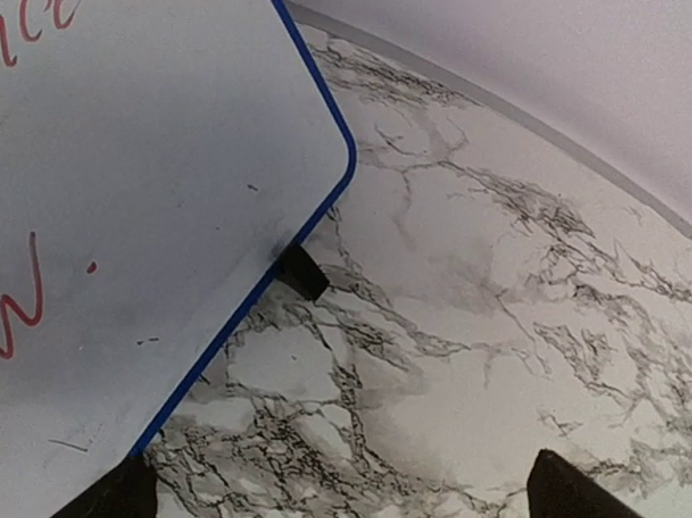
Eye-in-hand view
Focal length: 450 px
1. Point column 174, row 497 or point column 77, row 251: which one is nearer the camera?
point column 77, row 251
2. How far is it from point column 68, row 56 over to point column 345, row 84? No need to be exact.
roughly 215 millimetres
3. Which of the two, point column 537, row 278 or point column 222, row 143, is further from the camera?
point column 537, row 278
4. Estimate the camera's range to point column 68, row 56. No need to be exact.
roughly 128 millimetres
